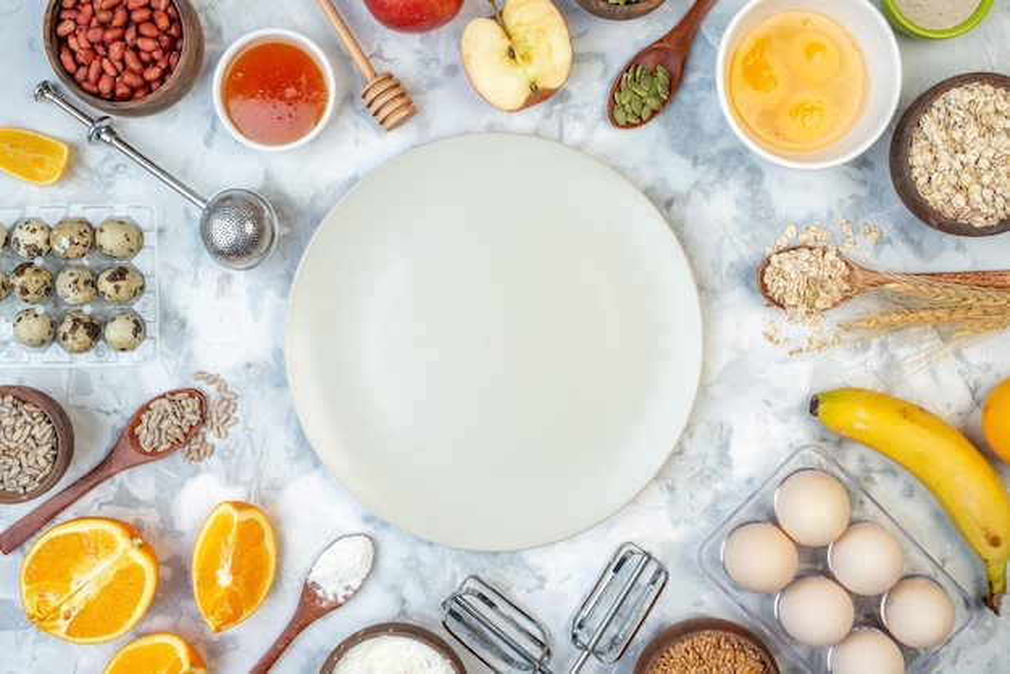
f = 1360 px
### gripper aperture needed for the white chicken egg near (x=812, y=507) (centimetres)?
4.5 centimetres

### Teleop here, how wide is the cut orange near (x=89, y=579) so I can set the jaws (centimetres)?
8.4 centimetres

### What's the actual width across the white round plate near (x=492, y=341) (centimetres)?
25.0 centimetres

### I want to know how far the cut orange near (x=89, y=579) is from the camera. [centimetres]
80.5 centimetres

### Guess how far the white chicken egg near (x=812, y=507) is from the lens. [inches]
31.1 inches

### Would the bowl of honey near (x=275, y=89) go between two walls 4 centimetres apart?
nope

